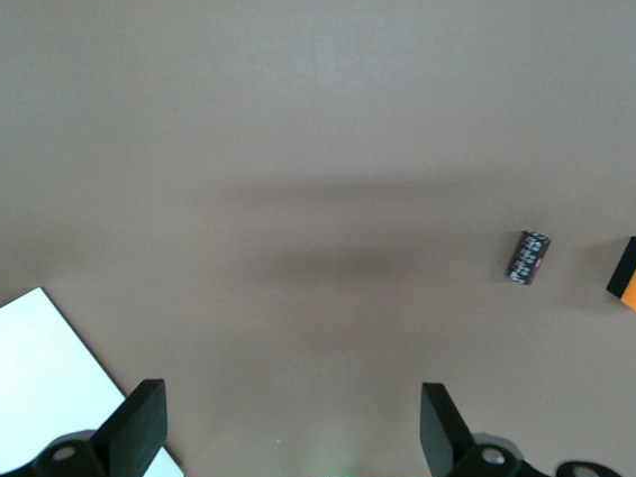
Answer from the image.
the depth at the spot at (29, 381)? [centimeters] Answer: 50.9 cm
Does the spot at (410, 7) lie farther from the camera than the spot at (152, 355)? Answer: no
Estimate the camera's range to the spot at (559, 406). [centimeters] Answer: 60.4 cm
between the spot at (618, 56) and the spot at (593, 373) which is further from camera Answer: the spot at (593, 373)
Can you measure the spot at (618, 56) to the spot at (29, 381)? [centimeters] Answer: 76.2 cm
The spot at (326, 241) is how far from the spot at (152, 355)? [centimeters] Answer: 29.8 cm
